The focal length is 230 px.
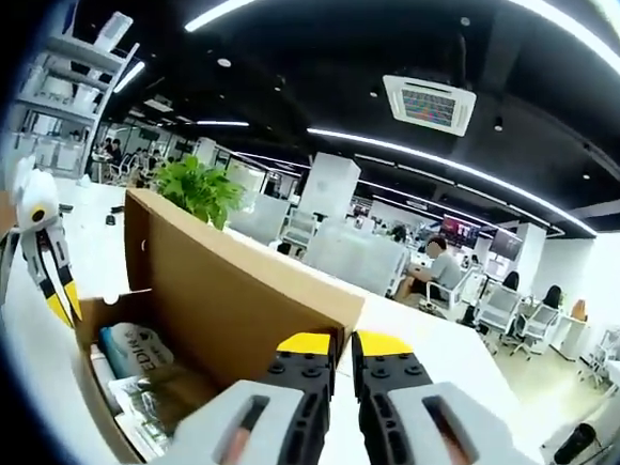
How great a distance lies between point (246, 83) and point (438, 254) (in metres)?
3.88

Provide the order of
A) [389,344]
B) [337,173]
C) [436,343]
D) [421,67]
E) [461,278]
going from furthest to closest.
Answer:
[337,173] > [461,278] > [421,67] > [436,343] > [389,344]

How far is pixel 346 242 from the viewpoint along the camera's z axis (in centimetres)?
115.4

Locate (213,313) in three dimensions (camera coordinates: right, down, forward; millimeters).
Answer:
(-91, 74, 186)

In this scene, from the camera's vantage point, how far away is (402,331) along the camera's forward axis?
633 millimetres

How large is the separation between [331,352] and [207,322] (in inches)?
6.38

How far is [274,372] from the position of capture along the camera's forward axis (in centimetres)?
6.6

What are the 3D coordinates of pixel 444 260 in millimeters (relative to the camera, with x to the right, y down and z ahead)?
(1599, 343, 2346)

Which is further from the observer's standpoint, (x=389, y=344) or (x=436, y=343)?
(x=436, y=343)

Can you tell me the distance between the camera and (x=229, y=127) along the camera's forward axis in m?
4.82

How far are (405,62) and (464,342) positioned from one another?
7.851ft

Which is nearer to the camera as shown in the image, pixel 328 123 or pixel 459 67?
pixel 459 67

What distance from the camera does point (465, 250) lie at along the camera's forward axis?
2819 mm

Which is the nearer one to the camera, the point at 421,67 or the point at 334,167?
the point at 421,67

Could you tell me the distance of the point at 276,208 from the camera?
6.572ft

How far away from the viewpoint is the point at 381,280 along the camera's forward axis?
1.03m

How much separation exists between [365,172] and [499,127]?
3.24 meters

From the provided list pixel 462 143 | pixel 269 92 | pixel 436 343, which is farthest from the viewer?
pixel 269 92

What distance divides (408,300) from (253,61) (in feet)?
12.30

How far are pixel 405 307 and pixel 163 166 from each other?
1126 millimetres

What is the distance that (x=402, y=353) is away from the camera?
76 millimetres

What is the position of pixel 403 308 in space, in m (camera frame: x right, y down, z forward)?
(0.392, 0.327, 0.862)

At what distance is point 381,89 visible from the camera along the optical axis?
226.8cm
